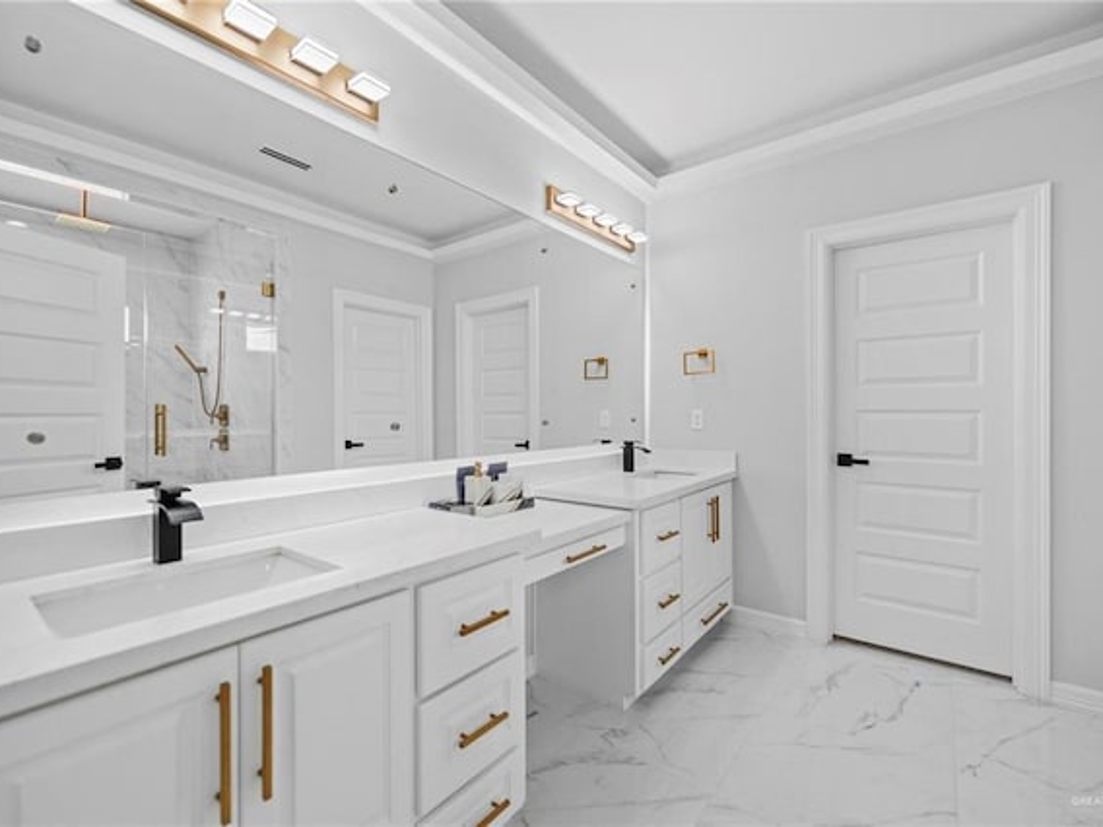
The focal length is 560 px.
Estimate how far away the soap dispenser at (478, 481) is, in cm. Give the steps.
Edges: (478, 461), (477, 506)
True span ≈ 15.8 cm
Apparent span = √((478 − 477)² + (506 − 461)²) = 45 px
Distance = focal length × true span ÷ apparent span = 560 × 15.8 ÷ 45 = 196.6 cm
